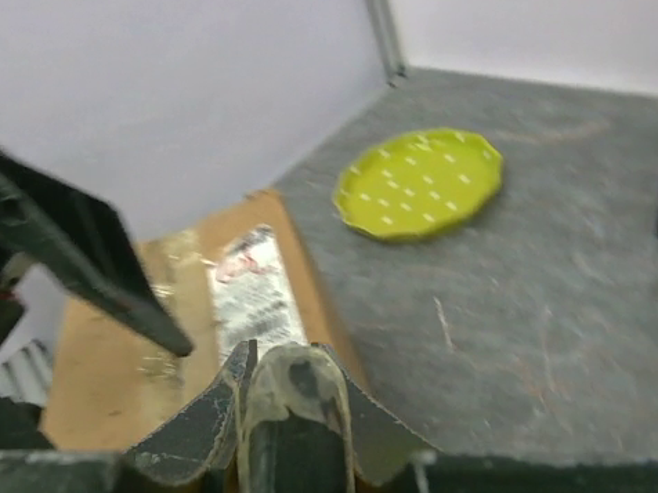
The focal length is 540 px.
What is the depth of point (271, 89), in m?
0.824
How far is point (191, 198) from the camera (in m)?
0.809
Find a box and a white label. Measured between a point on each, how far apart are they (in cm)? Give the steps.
Box: at (235, 276), depth ~ 36.2 cm
White label: at (255, 298), depth ~ 34.0 cm
Difference across the image ~ 2.0 cm
Depth difference = 36.2 - 34.0 = 2.2 cm
Distance = sqrt(difference across the image**2 + depth difference**2) = sqrt(2.0**2 + 2.2**2) = 3.0 cm
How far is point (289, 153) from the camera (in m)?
0.887
